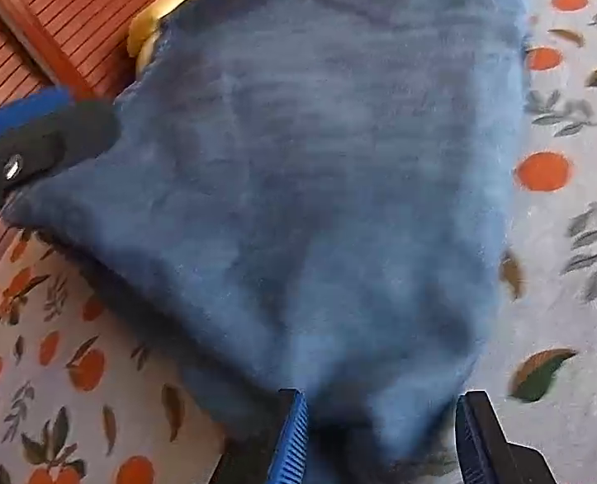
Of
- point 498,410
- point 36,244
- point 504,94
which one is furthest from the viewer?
point 36,244

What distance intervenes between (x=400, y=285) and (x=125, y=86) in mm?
864

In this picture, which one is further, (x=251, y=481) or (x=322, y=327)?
(x=322, y=327)

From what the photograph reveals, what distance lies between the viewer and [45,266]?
0.35 m

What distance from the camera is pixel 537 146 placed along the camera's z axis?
200 millimetres

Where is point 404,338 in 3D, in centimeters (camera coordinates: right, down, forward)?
(3.2, 3.0, 15.5)

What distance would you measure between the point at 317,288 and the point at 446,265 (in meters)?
0.04

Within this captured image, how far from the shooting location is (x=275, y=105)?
252mm

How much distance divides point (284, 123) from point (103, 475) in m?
0.18

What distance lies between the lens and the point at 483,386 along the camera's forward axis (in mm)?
148

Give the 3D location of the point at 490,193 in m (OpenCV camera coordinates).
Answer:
(0.069, -0.018, 0.177)

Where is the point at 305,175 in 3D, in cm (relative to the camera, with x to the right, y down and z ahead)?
(0.2, -2.8, 21.4)

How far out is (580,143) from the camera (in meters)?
0.19

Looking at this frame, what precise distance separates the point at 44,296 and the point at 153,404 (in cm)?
16.3

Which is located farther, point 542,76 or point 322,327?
point 542,76

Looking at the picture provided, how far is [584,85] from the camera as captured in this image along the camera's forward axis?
21.0 centimetres

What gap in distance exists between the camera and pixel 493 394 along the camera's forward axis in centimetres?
14.5

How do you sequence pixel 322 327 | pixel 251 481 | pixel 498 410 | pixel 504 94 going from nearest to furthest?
pixel 251 481 < pixel 498 410 < pixel 322 327 < pixel 504 94

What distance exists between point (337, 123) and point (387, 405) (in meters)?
0.13

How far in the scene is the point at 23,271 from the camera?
36.7 cm

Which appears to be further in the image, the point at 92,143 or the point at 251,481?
the point at 92,143

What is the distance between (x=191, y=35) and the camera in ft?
1.19

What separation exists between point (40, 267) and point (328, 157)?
0.26 m
